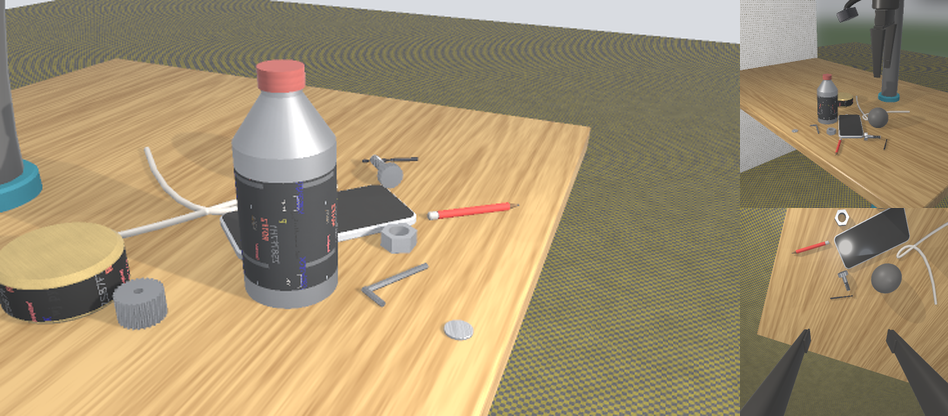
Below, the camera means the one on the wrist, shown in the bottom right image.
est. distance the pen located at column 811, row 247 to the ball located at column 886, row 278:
7.0 inches
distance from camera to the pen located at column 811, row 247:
11.6 inches
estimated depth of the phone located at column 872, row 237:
11.6 inches
